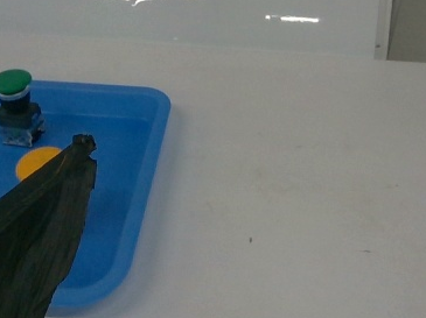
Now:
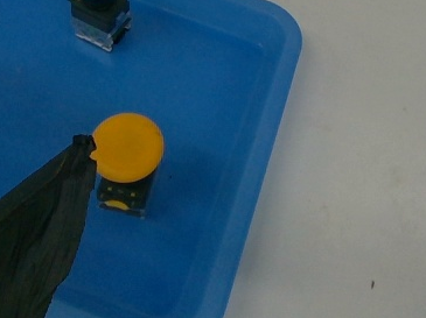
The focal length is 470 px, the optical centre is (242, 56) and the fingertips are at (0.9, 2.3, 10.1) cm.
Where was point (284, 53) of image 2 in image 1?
[157, 113]
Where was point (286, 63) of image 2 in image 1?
[160, 119]
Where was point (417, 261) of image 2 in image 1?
[281, 218]
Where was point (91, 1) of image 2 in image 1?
[11, 106]
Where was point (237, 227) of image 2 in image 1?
[135, 219]
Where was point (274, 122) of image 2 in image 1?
[155, 156]
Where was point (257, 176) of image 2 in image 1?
[145, 188]
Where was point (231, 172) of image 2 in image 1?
[128, 193]
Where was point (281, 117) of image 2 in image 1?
[160, 151]
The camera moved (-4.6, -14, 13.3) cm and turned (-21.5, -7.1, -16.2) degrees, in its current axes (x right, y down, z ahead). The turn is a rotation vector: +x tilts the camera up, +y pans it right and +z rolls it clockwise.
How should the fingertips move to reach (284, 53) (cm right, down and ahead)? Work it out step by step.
Same point in image 1: (157, 113)
Lens distortion: small
With the camera's turn undone = (157, 113) rotated by (21.5, 7.1, 16.2) degrees = (227, -82)
Parallax in y = -82 - 53 = -135 px
Pixels from centre = -82 - 56 = -138 px
Depth = (focal length × move down - pixels from centre × move ahead) / parallax = (470 × (-14) - (-138) × 13.3) / (-135) = (-6580 - (-1835.4)) / (-135) = -4744.6 / (-135) = 35.1 cm
Right of the camera = (x - centre x) × depth / focal length = (284 - 242) × 35.1 / 470 = 3.1 cm
Down from the camera = (y - centre y) × depth / focal length = (53 - 56) × 35.1 / 470 = -0.2 cm
From the fingertips = (right, down, depth) - fingertips = (3.1, -0.2, 35.1) - (0.9, 2.3, 10.1) = (2.2, -2.5, 25.0) cm
If I closed now, would that point be between the fingertips? no
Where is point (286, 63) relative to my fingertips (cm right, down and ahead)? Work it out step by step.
Same point in image 1: (160, 119)
Lens distortion: small
With the camera's turn undone = (160, 119) rotated by (21.5, 7.1, 16.2) degrees = (228, -75)
Parallax in y = -75 - 63 = -138 px
Pixels from centre = -75 - 56 = -131 px
Depth = (focal length × move down - pixels from centre × move ahead) / parallax = (470 × (-14) - (-131) × 13.3) / (-138) = (-6580 - (-1742.3)) / (-138) = -4837.7 / (-138) = 35.1 cm
Right of the camera = (x - centre x) × depth / focal length = (286 - 242) × 35.1 / 470 = 3.3 cm
Down from the camera = (y - centre y) × depth / focal length = (63 - 56) × 35.1 / 470 = 0.5 cm
From the fingertips = (right, down, depth) - fingertips = (3.3, 0.5, 35.1) - (0.9, 2.3, 10.1) = (2.4, -1.8, 25.0) cm
If I closed now, would that point be between the fingertips? no
